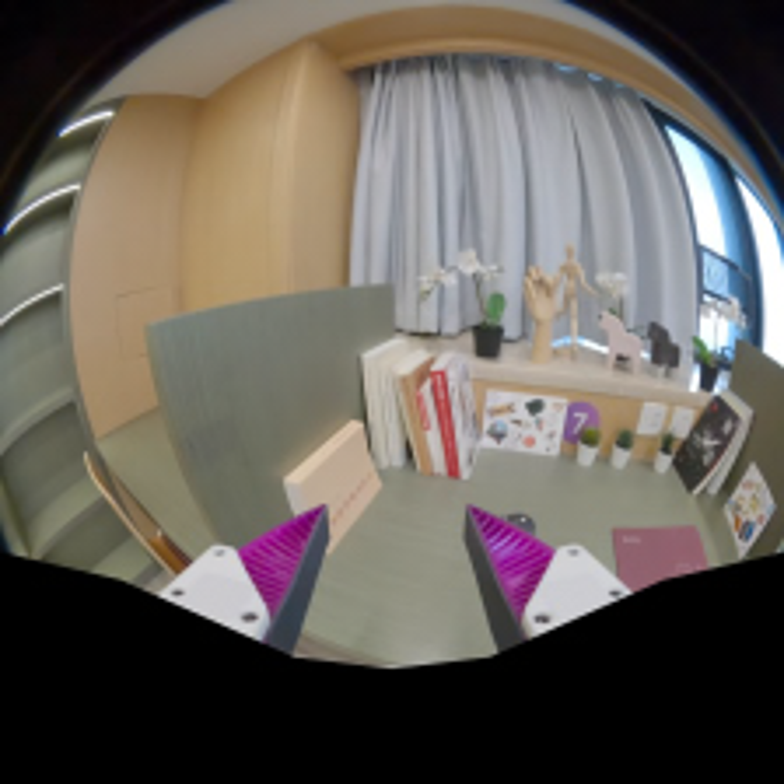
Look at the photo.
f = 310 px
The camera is 0.414 meters above the table.
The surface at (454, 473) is 0.016 meters above the table.
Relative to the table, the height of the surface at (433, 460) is 0.041 meters.
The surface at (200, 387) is 0.326 meters above the table.
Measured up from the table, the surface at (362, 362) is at 0.255 meters.
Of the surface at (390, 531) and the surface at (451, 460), the surface at (390, 531) is lower.
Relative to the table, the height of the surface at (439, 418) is 0.145 meters.
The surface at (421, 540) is 0.000 meters above the table.
